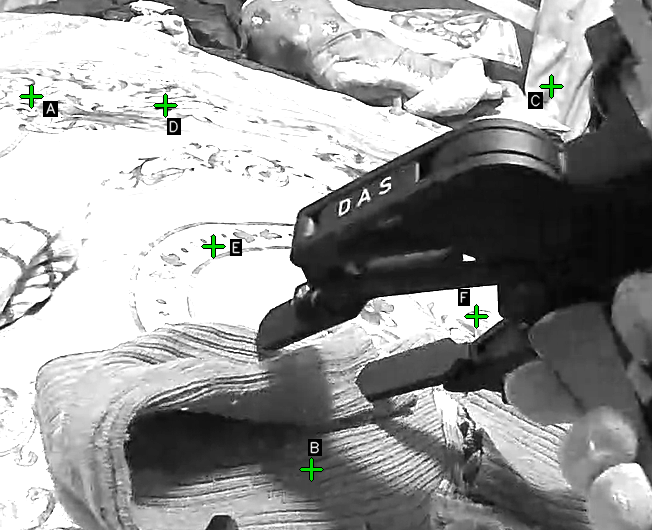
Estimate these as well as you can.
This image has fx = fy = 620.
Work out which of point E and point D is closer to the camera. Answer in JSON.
{"estimate": "point E"}

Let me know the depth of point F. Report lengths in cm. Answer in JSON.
{"estimate_cm": 45.0}

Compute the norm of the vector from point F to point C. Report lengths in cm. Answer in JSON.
{"estimate_cm": 181.8}

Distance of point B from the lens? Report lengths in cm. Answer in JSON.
{"estimate_cm": 21.1}

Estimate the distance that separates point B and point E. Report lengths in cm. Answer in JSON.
{"estimate_cm": 19.7}

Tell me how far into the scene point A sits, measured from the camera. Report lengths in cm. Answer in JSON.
{"estimate_cm": 59.1}

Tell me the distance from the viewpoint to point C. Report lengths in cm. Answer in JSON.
{"estimate_cm": 199.9}

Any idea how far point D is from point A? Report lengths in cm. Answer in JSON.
{"estimate_cm": 14.9}

